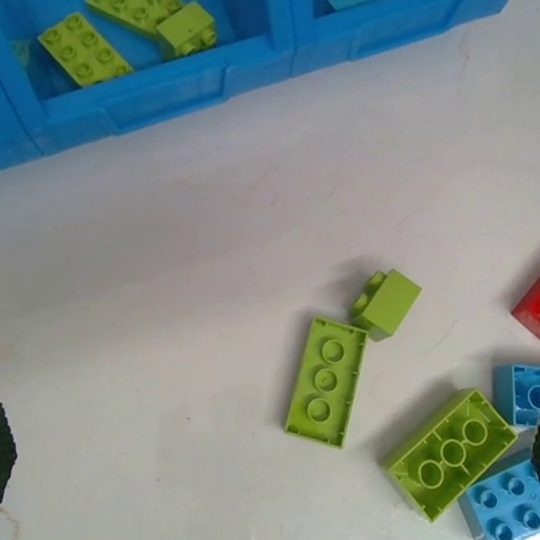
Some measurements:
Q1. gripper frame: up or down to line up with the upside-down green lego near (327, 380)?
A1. down

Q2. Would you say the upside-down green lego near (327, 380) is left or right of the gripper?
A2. right

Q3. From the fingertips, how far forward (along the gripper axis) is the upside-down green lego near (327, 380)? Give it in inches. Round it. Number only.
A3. 6

